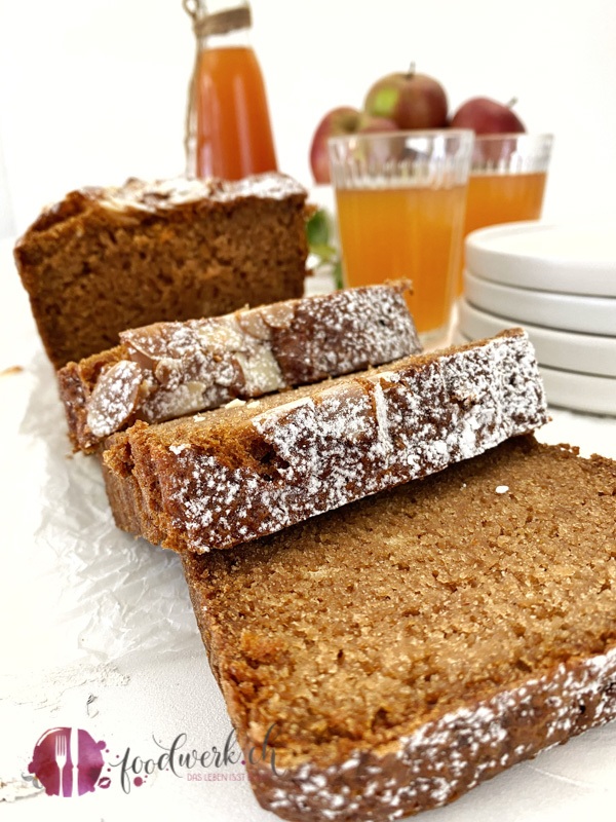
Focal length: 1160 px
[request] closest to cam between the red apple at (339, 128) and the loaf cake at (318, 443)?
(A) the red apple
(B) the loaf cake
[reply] (B)
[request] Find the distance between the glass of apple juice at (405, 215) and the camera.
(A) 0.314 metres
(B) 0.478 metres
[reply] (B)
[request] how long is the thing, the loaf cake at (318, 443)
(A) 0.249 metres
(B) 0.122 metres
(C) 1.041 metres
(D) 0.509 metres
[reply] (B)
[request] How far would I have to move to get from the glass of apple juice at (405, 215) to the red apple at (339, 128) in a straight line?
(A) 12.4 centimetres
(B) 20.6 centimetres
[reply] (A)
